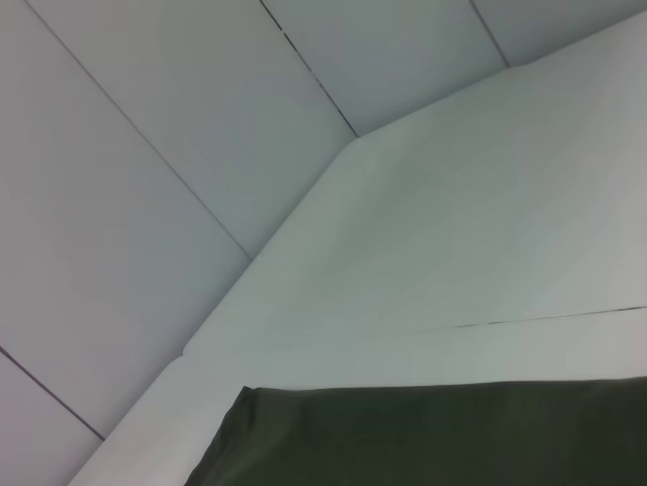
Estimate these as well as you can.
What's the distance from my viewpoint to the spot at pixel x=144, y=429? Give it in inches. Roughly is fine. Format: JSON
Answer: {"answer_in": 33}
If I'm looking through this camera, how far away is the spot at pixel x=135, y=253? Give it in inches. Roughly is fine. Format: JSON
Answer: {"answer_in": 38}
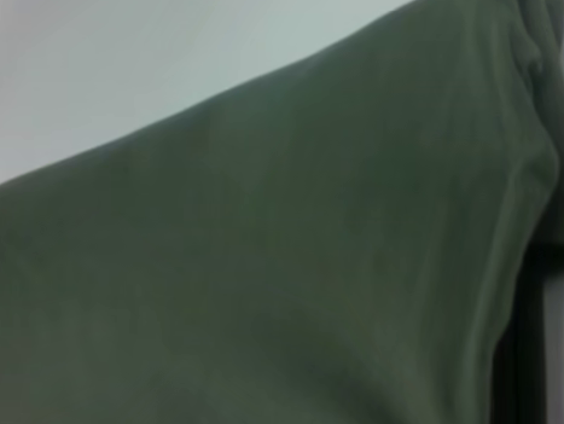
What's the distance from my viewpoint to the spot at pixel x=217, y=341? Give it in inches. Roughly is fine. Format: JSON
Answer: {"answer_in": 12}
If I'm looking through this camera, how far away is the spot at pixel x=127, y=255? Give it in inches. Roughly is fine. Format: JSON
Answer: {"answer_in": 15}
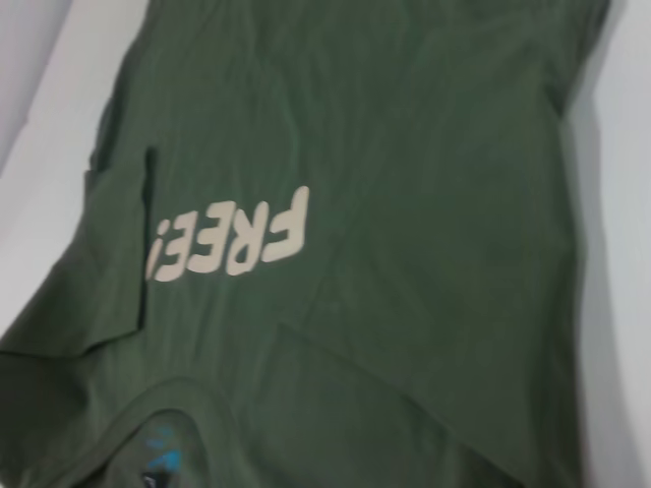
What's the distance from my viewpoint to the spot at pixel x=301, y=145? Give it in inches. Roughly is fine. Format: JSON
Answer: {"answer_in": 16}
If I'm looking through this camera, how far away is the spot at pixel x=51, y=283? Give it in inches. Roughly is fine. Format: JSON
Answer: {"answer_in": 22}
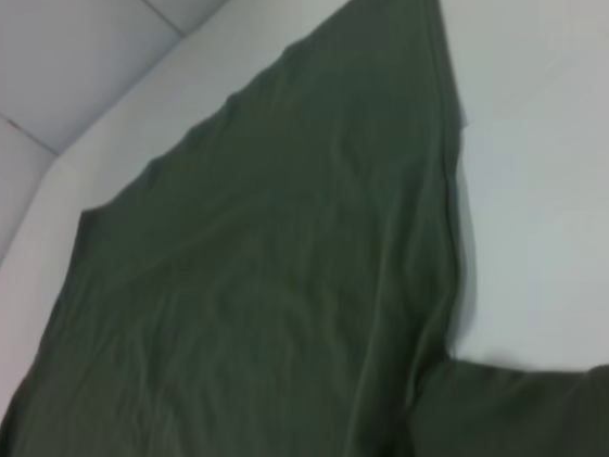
What's the distance from my viewpoint to the spot at pixel x=595, y=189? Give it in inches. Roughly is fine. Format: JSON
Answer: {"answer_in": 11}
If I'm looking through this camera, how far away is the spot at pixel x=262, y=130? Give it in inches. Roughly is fine. Format: JSON
Answer: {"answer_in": 24}
